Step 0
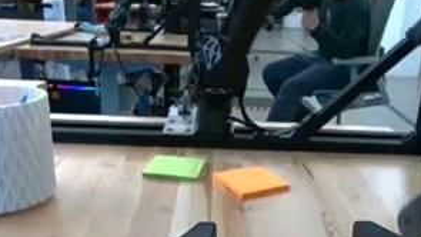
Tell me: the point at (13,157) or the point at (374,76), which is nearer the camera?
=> the point at (13,157)
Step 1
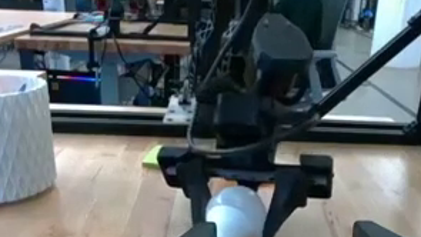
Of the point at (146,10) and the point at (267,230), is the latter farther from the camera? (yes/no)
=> no
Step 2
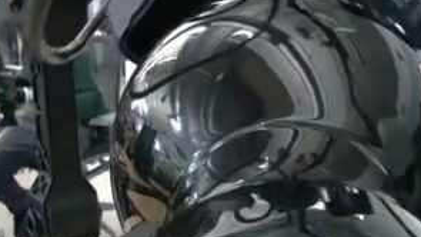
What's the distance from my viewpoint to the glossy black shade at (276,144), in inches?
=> 3.8 in
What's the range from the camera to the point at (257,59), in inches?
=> 4.3 in
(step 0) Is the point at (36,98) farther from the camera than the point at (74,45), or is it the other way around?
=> the point at (74,45)
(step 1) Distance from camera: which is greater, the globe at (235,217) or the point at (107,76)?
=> the point at (107,76)
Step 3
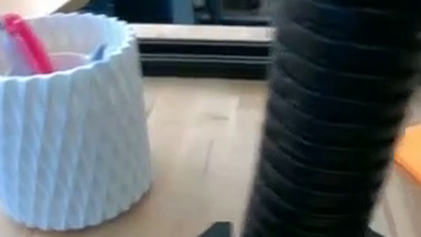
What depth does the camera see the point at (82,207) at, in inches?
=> 12.9 in
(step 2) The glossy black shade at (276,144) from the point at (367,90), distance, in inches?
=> 1.0 in
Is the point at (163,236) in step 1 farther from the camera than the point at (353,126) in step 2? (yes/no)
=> yes
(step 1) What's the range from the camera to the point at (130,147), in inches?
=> 28.1 in
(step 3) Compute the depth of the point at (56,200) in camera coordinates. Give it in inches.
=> 12.6 in
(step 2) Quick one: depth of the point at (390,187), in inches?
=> 3.9 in
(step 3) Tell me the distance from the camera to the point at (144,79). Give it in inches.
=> 22.2 in
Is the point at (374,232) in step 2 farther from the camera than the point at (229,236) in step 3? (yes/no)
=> no
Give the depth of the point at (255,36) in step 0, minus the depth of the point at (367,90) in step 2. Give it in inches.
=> 21.0 in
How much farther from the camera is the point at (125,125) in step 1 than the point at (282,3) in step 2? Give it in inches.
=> 25.8 in
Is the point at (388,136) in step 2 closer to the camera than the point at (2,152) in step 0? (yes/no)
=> yes
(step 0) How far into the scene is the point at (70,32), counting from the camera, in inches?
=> 108.3 in
